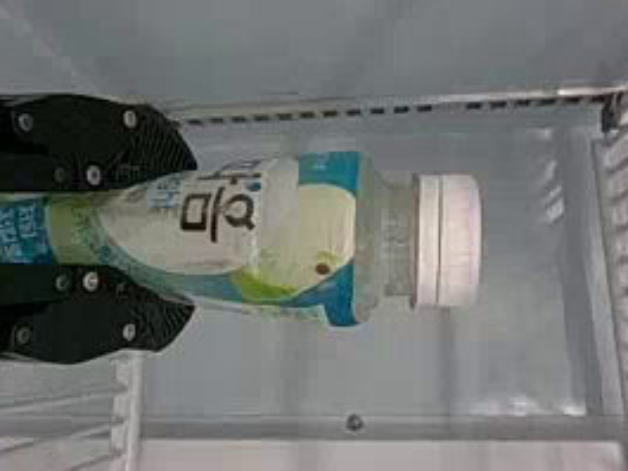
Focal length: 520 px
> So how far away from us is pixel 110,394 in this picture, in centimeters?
About 28.5 centimeters from the camera.
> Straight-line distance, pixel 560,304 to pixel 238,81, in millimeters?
Looks like 228 millimeters.
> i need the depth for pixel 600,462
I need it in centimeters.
Estimated at 26.4 centimeters.
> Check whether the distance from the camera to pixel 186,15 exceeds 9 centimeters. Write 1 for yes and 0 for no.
1
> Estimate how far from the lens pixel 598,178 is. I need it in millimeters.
It's roughly 294 millimeters from the lens.
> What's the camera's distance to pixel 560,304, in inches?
Its depth is about 11.9 inches.
